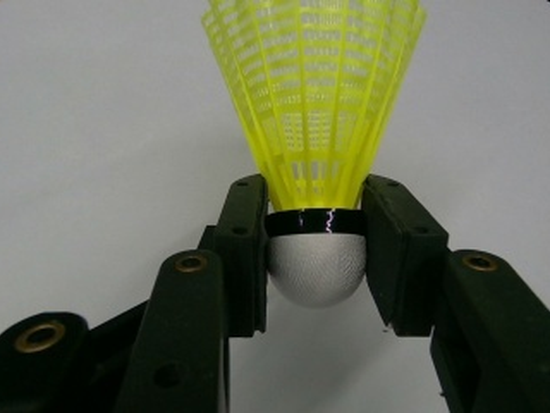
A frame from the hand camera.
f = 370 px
Out of the surface at (341, 188) and the surface at (78, 210), closest to the camera is the surface at (341, 188).
The surface at (78, 210) lies at a distance from the yellow shuttlecock at (317, 95) of about 115 millimeters.
The distance from the camera to the yellow shuttlecock at (317, 95) is 80 millimeters.
